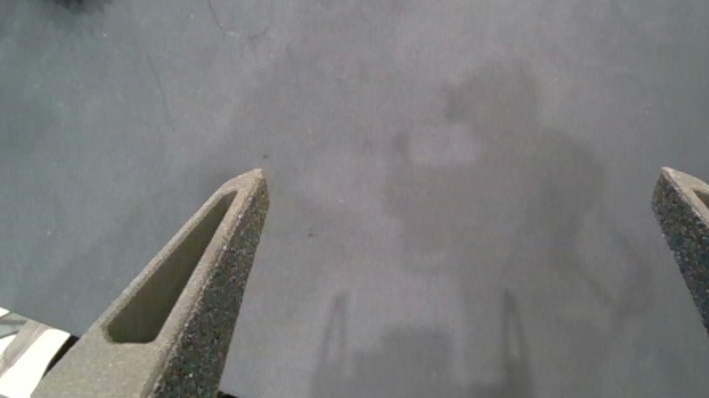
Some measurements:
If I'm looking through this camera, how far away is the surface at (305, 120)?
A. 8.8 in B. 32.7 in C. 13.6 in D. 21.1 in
C
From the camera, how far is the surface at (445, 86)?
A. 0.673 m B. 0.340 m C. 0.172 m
B
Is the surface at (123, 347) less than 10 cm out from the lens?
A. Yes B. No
A
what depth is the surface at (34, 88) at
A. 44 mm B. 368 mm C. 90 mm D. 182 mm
B
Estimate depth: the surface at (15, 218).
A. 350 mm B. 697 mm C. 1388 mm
A
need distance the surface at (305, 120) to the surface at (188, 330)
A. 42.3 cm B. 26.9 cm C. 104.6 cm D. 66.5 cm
B
